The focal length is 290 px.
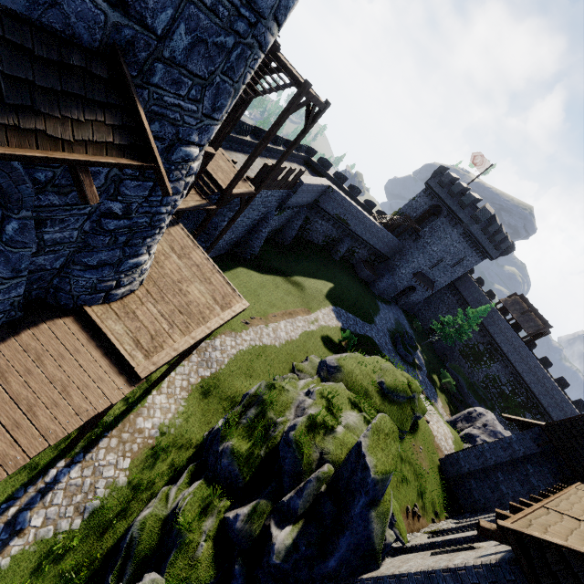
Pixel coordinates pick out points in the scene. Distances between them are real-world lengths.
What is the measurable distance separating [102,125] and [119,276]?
4.52m

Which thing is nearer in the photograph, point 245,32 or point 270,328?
point 245,32

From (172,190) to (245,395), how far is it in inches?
369

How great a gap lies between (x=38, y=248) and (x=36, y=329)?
2.05m

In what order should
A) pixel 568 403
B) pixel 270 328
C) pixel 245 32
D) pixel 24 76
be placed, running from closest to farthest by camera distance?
pixel 24 76
pixel 245 32
pixel 270 328
pixel 568 403

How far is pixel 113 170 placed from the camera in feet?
16.8

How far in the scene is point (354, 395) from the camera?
48.0 ft

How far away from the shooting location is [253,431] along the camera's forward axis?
37.3 feet

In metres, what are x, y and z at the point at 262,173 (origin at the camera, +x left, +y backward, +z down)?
(1.89, -18.59, -7.52)

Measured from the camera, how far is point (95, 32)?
3320 millimetres

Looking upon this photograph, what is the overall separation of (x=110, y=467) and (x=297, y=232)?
1208 inches

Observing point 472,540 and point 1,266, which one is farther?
point 472,540

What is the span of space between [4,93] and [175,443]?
12.5 m

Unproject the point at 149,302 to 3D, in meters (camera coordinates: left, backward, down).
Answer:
(4.16, -8.50, 0.31)

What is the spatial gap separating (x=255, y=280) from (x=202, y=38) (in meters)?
22.5

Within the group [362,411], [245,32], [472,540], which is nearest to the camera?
[245,32]

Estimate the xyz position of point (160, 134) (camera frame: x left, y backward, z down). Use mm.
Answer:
(2351, -5207, -2807)

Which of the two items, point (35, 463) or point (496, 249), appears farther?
point (496, 249)

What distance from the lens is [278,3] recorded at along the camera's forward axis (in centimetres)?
470

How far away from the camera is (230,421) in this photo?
11.0m

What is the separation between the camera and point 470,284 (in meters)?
46.9

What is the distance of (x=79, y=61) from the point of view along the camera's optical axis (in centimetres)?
335

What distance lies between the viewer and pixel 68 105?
340 centimetres
